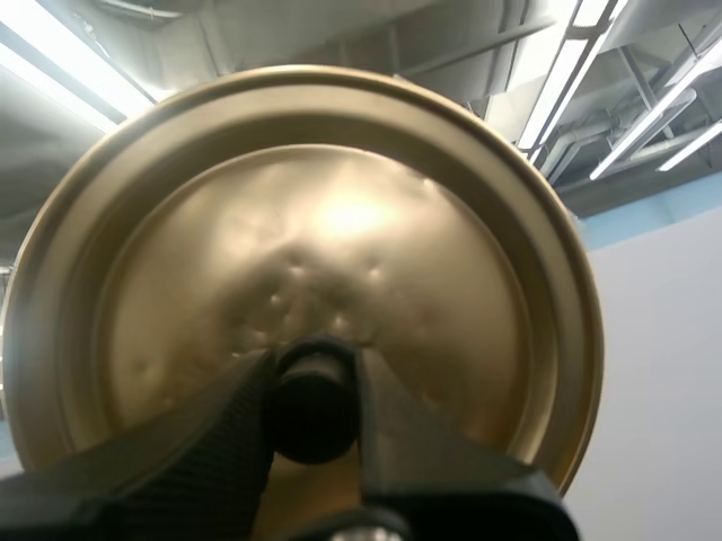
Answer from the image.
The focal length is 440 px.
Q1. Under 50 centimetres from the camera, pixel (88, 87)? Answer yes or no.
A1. no

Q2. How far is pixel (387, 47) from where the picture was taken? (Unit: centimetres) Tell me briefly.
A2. The z-distance from the camera to pixel (387, 47) is 161.5 centimetres.

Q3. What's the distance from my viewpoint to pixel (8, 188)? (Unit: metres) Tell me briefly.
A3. In camera coordinates, pixel (8, 188) has a depth of 1.979 metres.

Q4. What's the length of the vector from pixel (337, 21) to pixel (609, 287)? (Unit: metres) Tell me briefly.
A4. The distance separating pixel (337, 21) and pixel (609, 287) is roughly 1.417 metres.

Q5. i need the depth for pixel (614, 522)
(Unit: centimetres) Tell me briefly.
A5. The depth of pixel (614, 522) is 38.6 centimetres.

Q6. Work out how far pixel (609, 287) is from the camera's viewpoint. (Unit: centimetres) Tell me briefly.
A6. The distance between the lens and pixel (609, 287) is 40.4 centimetres.

